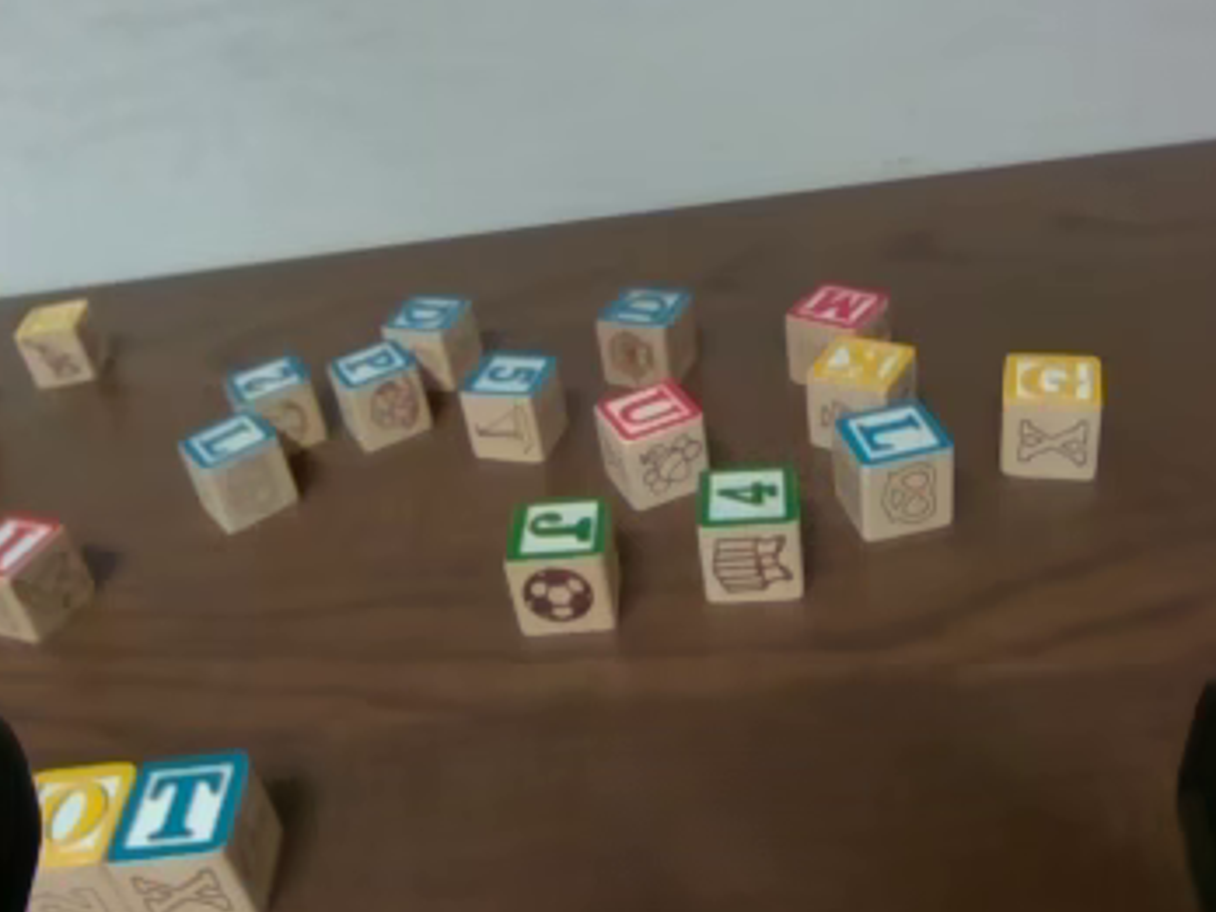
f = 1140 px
Query: A list of the two items meant to run from right to left was accidentally written left to right. Which item heads that mistaken list, the wooden cube at (648, 417) or the block at (197, 833)?
Result: the block
Query: Is pulling the block at (197, 833) to the right in the photo a way to move it away from the wooden cube at (648, 417)?
Result: no
Query: A curtain is raised over the photo from its bottom edge. Which of the block at (197, 833) or the wooden cube at (648, 417) gets covered first?
Result: the block
